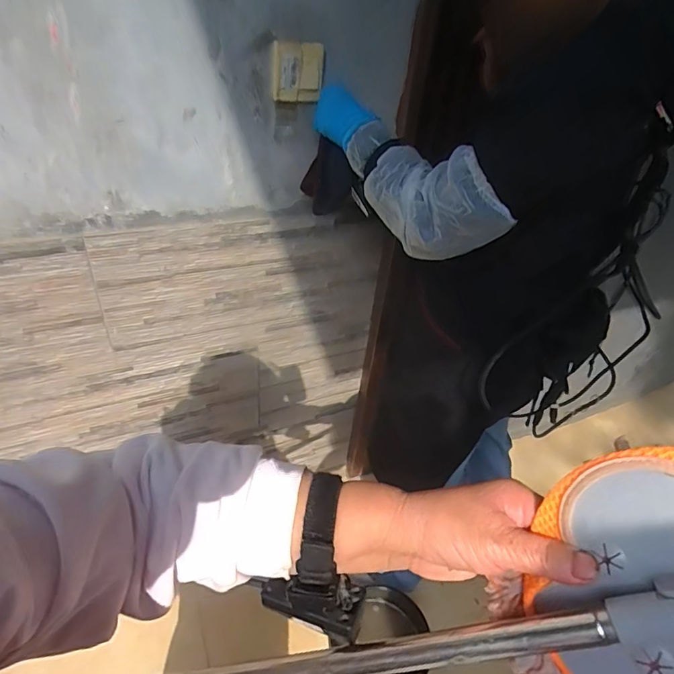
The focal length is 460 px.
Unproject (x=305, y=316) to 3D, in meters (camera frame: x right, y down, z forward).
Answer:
(-0.070, -0.045, 1.004)

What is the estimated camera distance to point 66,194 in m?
0.70

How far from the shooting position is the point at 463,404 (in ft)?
2.36

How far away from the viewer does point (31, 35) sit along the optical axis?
565 millimetres

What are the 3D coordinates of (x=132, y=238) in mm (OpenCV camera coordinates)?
(-342, -164, 762)

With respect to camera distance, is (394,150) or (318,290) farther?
(318,290)

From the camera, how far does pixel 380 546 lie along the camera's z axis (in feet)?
0.93

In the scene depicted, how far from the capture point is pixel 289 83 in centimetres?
76.2

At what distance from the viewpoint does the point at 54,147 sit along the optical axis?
659 mm

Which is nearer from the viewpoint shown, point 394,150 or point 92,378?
point 394,150

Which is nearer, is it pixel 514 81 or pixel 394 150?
pixel 514 81

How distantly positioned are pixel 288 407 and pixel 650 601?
37.64 inches

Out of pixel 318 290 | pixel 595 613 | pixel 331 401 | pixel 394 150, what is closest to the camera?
pixel 595 613

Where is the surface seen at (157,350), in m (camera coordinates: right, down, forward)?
(-0.356, 0.027, 0.905)

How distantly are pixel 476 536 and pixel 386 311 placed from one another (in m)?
0.82

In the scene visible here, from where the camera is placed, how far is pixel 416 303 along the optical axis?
104.2cm

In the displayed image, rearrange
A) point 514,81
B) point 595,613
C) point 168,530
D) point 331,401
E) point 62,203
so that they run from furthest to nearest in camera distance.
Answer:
point 331,401
point 62,203
point 514,81
point 168,530
point 595,613

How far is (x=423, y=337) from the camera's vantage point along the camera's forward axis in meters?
1.04

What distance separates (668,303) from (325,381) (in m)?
1.06

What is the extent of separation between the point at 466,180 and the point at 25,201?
65.4cm

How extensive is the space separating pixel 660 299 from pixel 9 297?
1580 millimetres

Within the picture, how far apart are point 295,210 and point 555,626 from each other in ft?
2.46

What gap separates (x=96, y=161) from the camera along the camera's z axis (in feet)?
2.18
